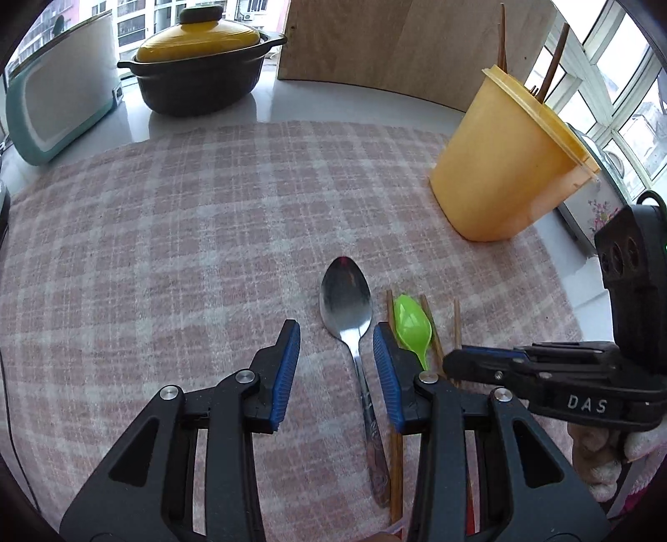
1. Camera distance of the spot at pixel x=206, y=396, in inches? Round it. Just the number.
3
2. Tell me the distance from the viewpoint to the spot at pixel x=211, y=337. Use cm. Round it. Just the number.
13
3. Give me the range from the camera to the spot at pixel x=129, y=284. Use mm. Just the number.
128
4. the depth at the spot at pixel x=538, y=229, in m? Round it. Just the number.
0.29
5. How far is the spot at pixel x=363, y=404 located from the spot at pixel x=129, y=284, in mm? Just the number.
166
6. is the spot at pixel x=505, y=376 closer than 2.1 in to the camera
no
